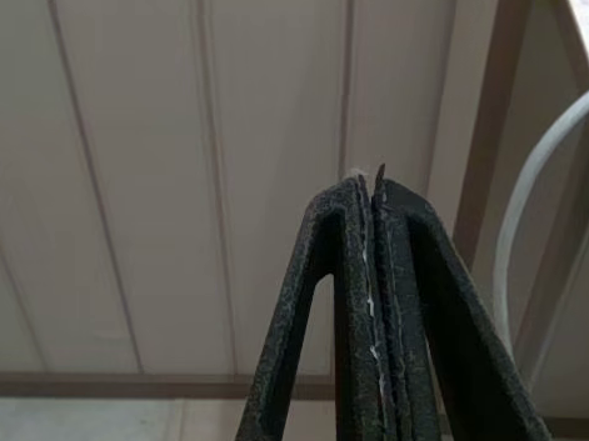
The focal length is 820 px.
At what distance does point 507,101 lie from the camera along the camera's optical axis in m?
0.486

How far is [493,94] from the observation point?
1.573 feet

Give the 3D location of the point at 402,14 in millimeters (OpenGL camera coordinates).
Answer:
(82, 161, -637)

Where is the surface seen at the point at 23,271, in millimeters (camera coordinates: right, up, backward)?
(-286, -53, -856)

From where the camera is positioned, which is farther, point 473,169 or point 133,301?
point 133,301

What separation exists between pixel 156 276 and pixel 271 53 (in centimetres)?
30.7

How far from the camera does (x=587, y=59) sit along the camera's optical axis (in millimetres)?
336

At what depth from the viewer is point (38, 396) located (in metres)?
1.001

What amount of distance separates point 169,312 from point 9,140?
0.903 feet

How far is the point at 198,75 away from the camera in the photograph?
68.1 centimetres

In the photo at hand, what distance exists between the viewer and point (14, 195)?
30.58 inches

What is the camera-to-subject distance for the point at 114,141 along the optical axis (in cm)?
73.0

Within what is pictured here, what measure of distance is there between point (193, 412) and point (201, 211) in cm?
31.9

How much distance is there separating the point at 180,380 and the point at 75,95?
43.1cm

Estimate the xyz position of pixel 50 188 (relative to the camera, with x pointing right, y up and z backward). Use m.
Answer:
(-0.231, 0.032, -0.769)

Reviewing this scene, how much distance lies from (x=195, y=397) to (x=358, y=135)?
1.462ft

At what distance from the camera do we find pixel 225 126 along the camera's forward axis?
719mm

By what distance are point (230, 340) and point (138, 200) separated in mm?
241

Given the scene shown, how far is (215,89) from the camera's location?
690 millimetres
